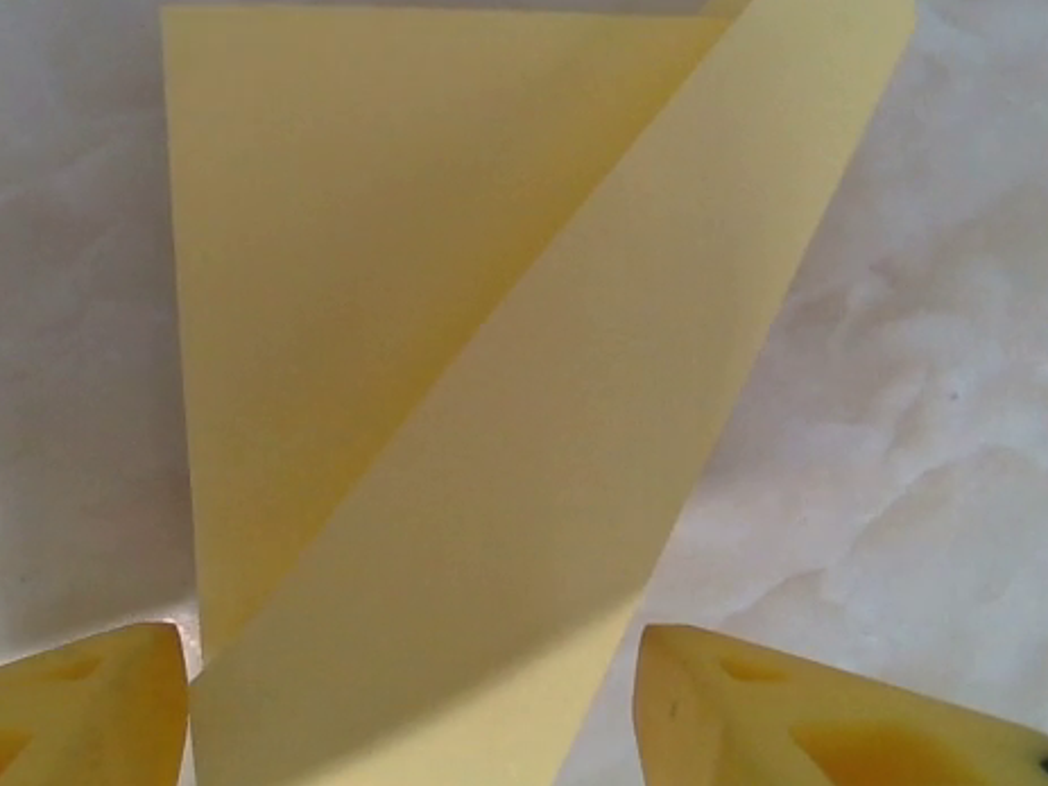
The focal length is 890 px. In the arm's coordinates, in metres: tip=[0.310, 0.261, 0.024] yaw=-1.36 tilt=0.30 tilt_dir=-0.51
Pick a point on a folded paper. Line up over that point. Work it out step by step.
Folded paper: pixel (453, 460)
Going straight down, the gripper lands at: (413, 670)
Error right in the image ≈ 0.003 m
Error up in the image ≈ 0.024 m
Image right, in the arm's axes = (cos(yaw), sin(yaw)) = (cos(-1.36), sin(-1.36)) = (0.209, -0.978)
Image up, in the arm's axes = (-sin(yaw), cos(yaw)) = (0.978, 0.209)
Move = error right · image right + error up · image up = 0.003 · (0.209, -0.978) + 0.024 · (0.978, 0.209) = (0.024, 0.002) m
Target = tip + move = (0.310, 0.261) + (0.024, 0.002) = (0.334, 0.263) m
Distance to move = √(0.024² + 0.002²) = 0.024 m
Lined up before moving (within 0.02 m)? 0.024 ≥ 0.02, so no
